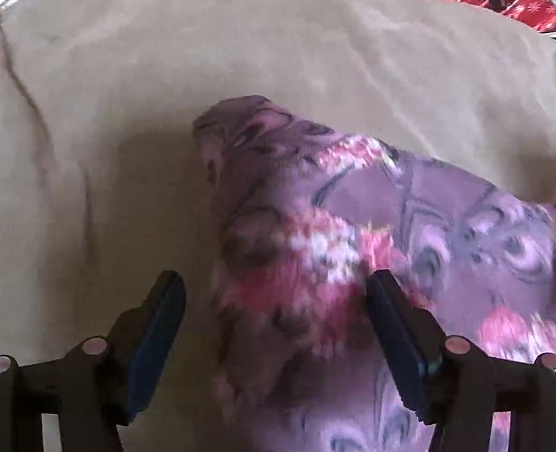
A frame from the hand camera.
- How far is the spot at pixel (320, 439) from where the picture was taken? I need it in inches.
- roughly 3.5in
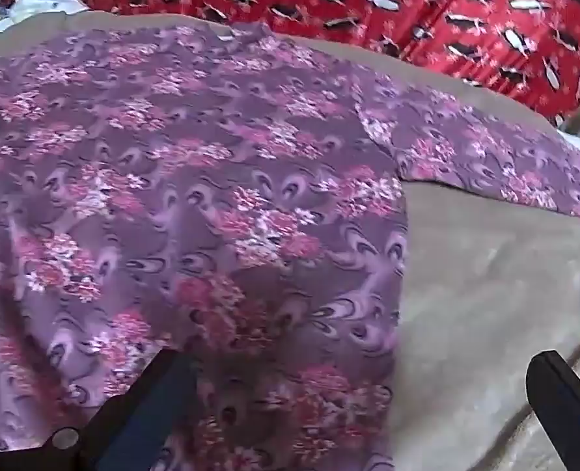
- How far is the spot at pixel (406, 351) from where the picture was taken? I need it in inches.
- roughly 9.2in
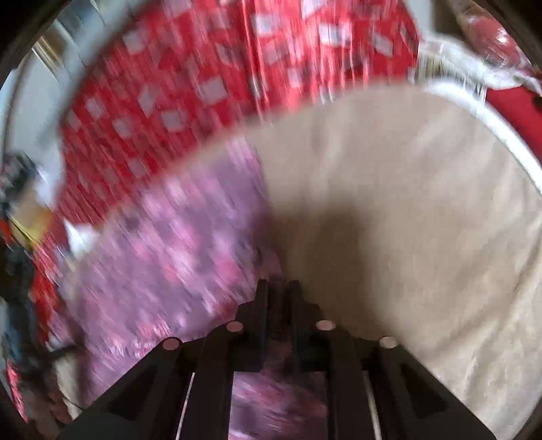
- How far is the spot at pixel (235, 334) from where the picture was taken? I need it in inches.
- roughly 2.9in
